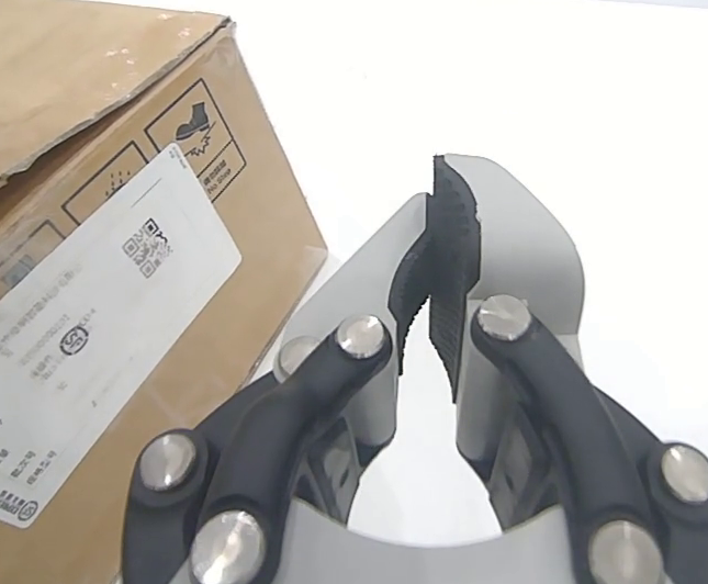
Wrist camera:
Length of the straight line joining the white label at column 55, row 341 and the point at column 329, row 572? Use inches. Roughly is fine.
7
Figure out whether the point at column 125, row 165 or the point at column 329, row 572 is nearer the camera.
point at column 329, row 572
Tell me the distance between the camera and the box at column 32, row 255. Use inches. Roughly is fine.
7
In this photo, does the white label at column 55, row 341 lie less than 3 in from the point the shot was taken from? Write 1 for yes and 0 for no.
0
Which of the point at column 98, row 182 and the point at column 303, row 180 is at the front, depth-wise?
point at column 98, row 182
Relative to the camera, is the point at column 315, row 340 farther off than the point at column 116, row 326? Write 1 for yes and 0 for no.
0
